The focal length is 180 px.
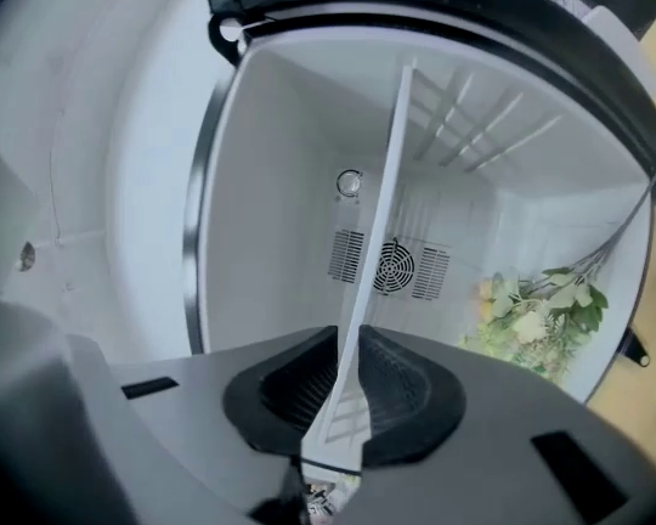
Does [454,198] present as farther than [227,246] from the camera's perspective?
Yes

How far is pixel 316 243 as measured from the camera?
0.30 metres

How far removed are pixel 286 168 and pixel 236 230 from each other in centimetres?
8.3

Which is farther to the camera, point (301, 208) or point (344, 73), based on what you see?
point (301, 208)

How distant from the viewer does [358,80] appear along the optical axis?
3.99 inches

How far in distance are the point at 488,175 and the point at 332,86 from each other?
245mm

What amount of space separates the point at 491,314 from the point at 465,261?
113mm

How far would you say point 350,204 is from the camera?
289 millimetres

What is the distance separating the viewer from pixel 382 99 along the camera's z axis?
0.12 meters

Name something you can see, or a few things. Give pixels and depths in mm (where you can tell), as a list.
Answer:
- fan vent (391, 265): 290 mm
- white grated shelf (379, 226)

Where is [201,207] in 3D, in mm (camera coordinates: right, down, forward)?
(-87, -35, 110)

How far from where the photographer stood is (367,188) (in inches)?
10.81

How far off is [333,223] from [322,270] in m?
0.08

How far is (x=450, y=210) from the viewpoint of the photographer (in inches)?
9.65

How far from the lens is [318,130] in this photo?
0.20 m

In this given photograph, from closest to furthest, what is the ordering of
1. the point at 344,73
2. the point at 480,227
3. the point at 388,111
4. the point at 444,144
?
the point at 344,73, the point at 388,111, the point at 444,144, the point at 480,227

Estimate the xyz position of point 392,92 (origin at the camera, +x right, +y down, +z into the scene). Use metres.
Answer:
(0.050, -0.136, 0.106)

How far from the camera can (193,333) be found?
0.14 metres
